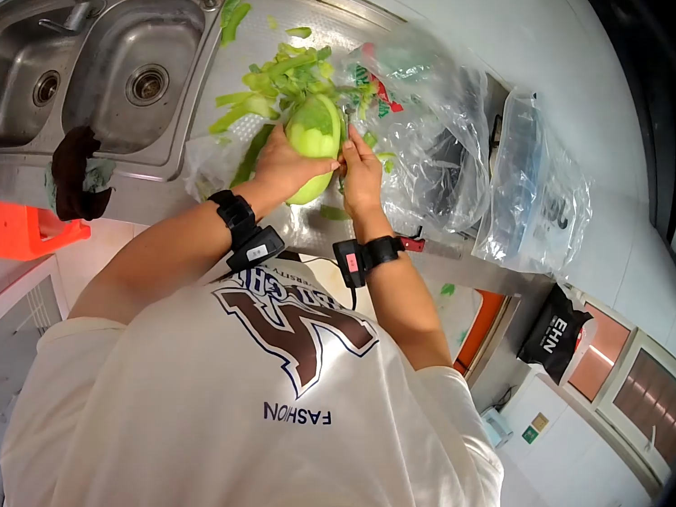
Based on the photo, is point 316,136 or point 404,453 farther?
point 316,136

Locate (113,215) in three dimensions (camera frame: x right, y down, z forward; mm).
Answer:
(-395, -75, 372)

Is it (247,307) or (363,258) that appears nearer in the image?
(247,307)

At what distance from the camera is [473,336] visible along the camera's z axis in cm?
102.2

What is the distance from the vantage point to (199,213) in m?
0.272

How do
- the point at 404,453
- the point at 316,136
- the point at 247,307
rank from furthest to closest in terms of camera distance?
1. the point at 316,136
2. the point at 247,307
3. the point at 404,453

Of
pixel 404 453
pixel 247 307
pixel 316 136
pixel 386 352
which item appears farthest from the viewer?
pixel 316 136

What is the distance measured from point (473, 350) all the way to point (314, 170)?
41.27 inches

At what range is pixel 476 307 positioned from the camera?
984 mm

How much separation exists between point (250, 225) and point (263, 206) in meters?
0.029

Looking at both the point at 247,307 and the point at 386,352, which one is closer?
the point at 247,307

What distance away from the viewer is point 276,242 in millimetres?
324

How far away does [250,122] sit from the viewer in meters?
0.426

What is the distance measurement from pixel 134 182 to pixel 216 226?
0.257m

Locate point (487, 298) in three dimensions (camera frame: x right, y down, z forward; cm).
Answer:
(60.6, 17.1, 98.6)

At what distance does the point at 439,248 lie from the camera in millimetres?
1264

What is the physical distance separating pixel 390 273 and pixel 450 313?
875 mm

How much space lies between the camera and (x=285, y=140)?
0.371 m

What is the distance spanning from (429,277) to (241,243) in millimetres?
1104

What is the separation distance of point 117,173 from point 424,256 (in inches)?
48.25

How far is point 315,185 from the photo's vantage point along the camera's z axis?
41.0cm

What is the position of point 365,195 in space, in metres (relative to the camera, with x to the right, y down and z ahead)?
(0.041, -0.084, 0.399)

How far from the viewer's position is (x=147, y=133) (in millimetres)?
460
